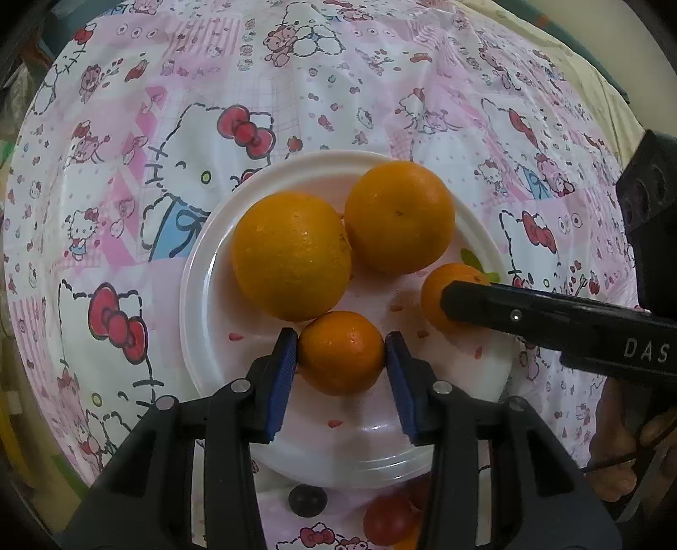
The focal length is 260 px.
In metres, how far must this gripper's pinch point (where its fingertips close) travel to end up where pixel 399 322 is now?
0.04

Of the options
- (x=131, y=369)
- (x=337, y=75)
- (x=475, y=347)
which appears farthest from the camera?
(x=337, y=75)

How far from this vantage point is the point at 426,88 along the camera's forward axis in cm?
20.5

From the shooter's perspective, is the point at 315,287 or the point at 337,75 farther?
the point at 337,75

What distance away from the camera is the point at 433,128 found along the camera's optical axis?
0.654 ft

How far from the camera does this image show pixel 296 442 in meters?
0.11

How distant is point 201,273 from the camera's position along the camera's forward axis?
11.8cm

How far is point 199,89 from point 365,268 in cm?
20.5

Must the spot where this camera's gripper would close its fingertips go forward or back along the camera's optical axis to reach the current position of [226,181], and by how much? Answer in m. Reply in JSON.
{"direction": "forward", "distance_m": 0.019}

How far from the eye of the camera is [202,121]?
0.15 m

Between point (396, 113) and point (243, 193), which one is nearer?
point (243, 193)

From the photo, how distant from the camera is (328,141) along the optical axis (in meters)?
0.17

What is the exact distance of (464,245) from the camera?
0.17m

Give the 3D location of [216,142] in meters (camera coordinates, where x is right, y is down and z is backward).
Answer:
(-0.086, -0.091, -0.152)

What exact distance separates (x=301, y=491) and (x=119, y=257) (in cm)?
17.2

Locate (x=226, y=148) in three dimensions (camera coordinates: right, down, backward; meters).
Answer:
(-0.078, -0.085, -0.154)

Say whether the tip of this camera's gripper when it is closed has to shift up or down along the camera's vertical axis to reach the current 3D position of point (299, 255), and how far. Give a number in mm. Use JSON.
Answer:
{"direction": "up", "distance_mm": 41}

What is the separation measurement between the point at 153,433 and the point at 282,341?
6.5 cm

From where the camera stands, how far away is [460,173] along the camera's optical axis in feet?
0.62

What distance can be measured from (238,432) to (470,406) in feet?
0.22

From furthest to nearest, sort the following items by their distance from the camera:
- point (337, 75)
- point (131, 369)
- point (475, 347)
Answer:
point (337, 75), point (475, 347), point (131, 369)

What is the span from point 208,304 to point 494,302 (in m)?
0.13

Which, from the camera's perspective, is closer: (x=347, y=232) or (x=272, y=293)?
(x=272, y=293)

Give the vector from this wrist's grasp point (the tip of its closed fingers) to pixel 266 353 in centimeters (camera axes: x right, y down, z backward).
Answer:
(-3.9, 0.9, -0.2)

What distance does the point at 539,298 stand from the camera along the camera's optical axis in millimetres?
79

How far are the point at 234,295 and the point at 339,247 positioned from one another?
0.199 feet

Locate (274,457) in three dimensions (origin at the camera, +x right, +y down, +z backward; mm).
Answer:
(-30, 86, -96)
